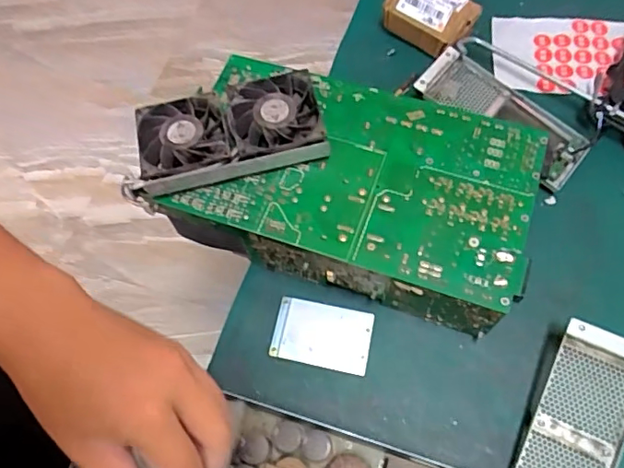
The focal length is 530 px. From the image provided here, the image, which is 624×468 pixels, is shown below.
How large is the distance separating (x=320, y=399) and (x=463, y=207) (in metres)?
0.258

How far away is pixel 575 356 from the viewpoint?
1.763 ft

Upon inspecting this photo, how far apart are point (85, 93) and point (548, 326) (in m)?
1.631

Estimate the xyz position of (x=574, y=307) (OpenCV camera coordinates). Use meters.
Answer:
(0.303, 0.085, 0.611)

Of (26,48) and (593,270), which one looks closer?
(593,270)

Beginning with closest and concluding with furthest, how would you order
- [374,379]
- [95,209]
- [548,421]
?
[548,421], [374,379], [95,209]

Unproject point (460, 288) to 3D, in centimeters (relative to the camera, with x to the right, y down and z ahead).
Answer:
(14.1, 5.2, 50.3)

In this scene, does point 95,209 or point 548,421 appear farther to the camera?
point 95,209

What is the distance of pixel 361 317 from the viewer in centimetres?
61.9

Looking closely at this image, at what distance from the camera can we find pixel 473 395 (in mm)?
574

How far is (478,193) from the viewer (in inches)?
21.41

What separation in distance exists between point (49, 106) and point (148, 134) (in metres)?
1.442

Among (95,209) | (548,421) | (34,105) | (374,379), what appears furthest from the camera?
(34,105)

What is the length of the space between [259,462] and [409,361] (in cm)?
19.4

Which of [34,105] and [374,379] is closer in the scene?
[374,379]

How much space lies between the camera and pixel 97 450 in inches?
11.35

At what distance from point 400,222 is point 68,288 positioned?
12.89 inches

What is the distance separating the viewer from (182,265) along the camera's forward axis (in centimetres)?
146.9

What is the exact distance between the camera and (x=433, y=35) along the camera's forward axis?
730mm

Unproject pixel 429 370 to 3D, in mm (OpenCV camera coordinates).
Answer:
(131, 152, 588)

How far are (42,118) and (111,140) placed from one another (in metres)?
0.318

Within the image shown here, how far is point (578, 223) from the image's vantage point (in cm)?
64.9

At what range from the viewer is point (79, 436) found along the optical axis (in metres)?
0.273
